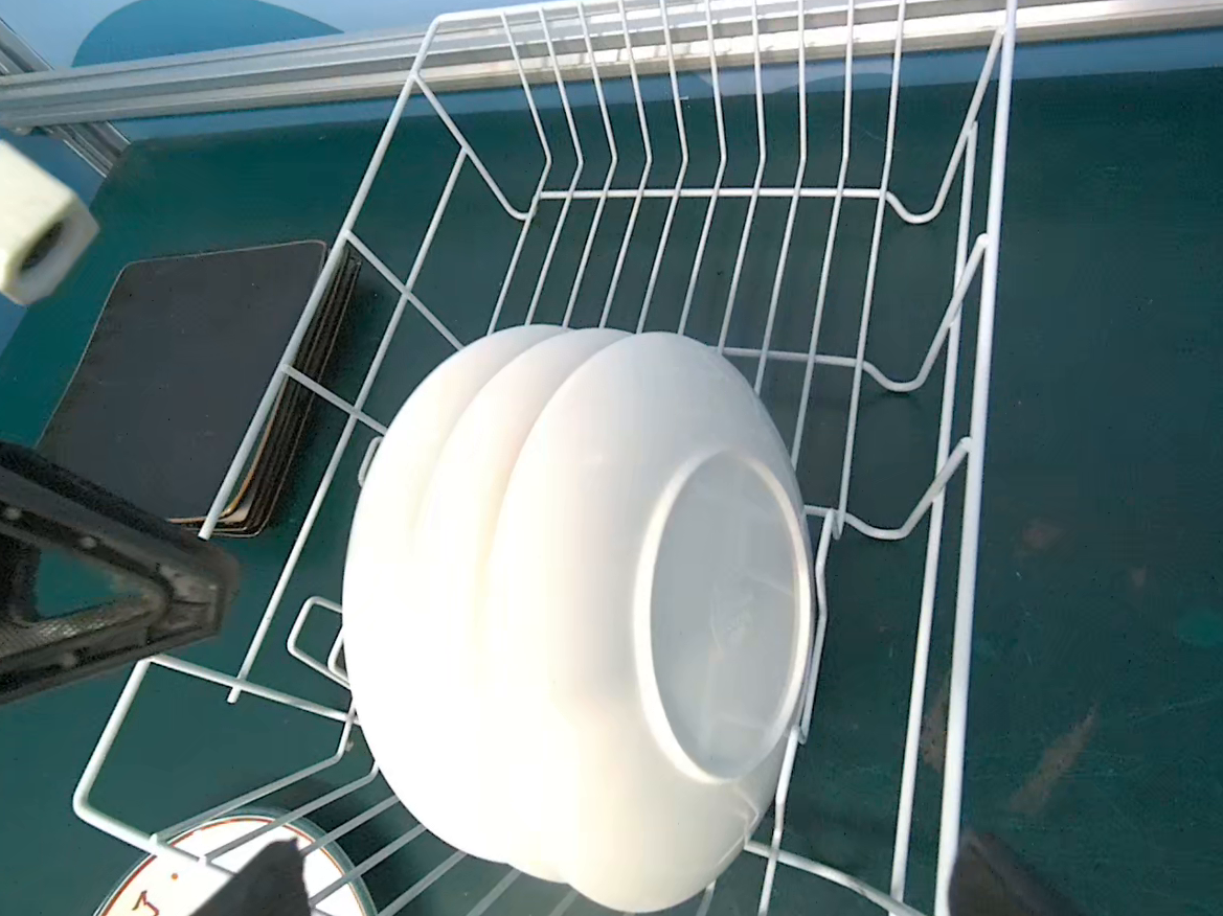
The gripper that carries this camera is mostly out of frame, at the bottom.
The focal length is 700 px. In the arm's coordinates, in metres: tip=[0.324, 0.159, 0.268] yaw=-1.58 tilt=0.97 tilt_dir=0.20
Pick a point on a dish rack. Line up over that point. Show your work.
Dish rack: pixel (687, 188)
Going straight down, the gripper lands at: (766, 857)
Gap right in the picture ≈ -0.011 m
Gap up in the picture ≈ 0.370 m
Picture right, in the arm's axes = (cos(yaw), sin(yaw)) = (cos(-1.58), sin(-1.58)) = (-0.009, -1.000)
Picture up, in the arm's axes = (-sin(yaw), cos(yaw)) = (1.000, -0.009)
Move = gap right * picture right + gap up * picture up = -0.011 * (-0.009, -1.000) + 0.370 * (1.000, -0.009) = (0.370, 0.008) m
New position = tip + move = (0.324, 0.159) + (0.370, 0.008) = (0.694, 0.167) m
Length of the move = sqrt(0.370^2 + 0.008^2) = 0.370 m
Lined up before moving (within 0.02 m)? 0.370 >= 0.02, so no
